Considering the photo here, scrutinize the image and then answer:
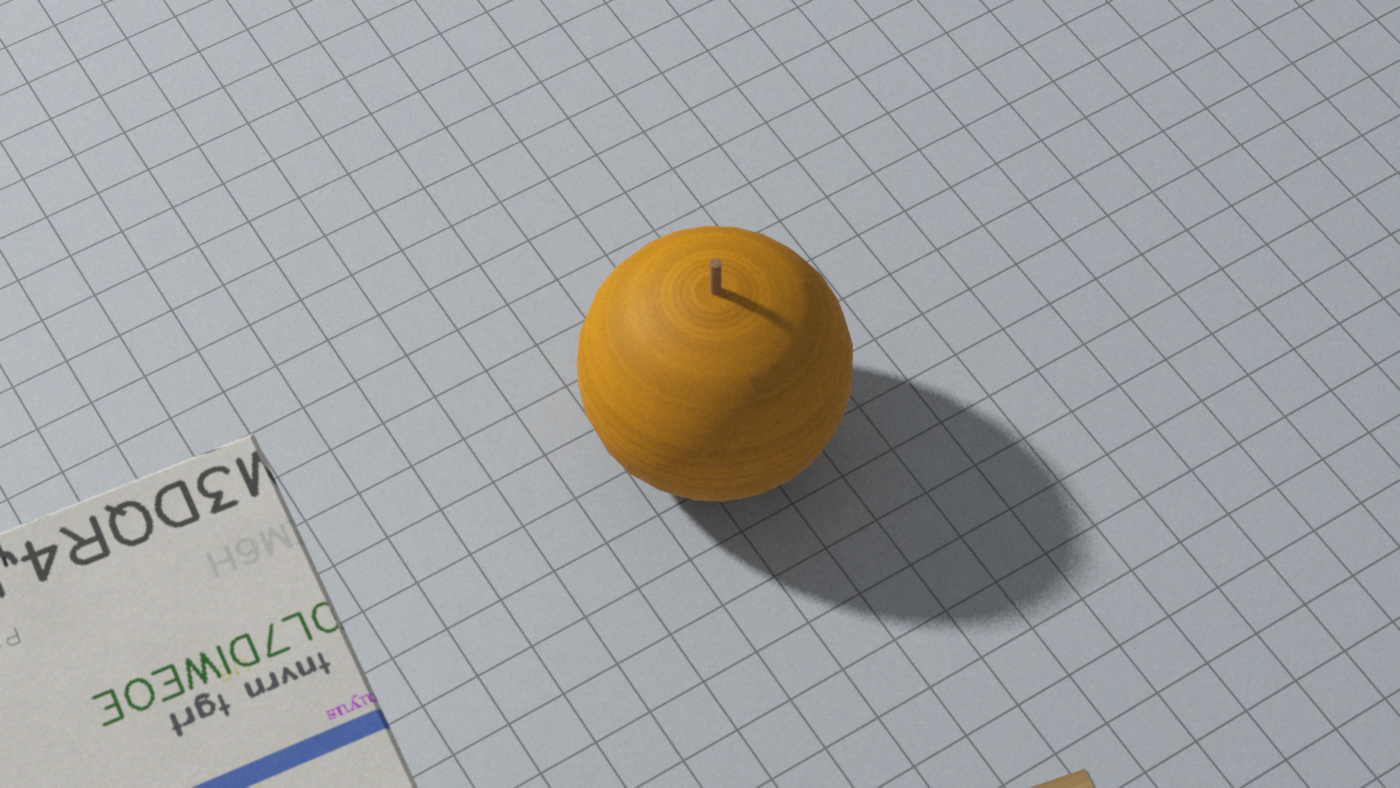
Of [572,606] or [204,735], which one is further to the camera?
[572,606]

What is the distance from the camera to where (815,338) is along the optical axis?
584 mm

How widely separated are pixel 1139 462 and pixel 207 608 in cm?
28.7

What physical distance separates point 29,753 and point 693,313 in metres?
0.227

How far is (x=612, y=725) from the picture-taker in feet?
1.928

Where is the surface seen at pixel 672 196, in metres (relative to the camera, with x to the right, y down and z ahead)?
(-0.007, -0.049, 0.666)

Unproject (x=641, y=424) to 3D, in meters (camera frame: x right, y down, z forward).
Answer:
(-0.013, 0.007, 0.582)

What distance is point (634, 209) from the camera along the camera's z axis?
66.4cm

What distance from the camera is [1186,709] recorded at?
59.0 cm

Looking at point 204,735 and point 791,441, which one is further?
point 791,441

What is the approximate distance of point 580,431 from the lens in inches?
24.75

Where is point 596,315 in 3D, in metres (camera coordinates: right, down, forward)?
(-0.023, -0.017, 0.592)

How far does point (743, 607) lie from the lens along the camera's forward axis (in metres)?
0.603

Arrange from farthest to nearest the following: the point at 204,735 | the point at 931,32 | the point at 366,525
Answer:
the point at 931,32
the point at 366,525
the point at 204,735

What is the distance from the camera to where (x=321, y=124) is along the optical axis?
2.224 ft

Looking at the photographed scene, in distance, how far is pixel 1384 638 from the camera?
59.9 centimetres

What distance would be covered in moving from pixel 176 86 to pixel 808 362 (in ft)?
0.657

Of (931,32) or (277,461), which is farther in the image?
(931,32)

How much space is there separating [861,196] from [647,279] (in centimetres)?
9.8

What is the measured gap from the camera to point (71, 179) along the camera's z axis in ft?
2.194

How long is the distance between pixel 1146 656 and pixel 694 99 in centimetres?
18.7

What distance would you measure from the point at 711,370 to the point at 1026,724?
104 mm

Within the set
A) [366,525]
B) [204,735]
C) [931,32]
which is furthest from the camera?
[931,32]
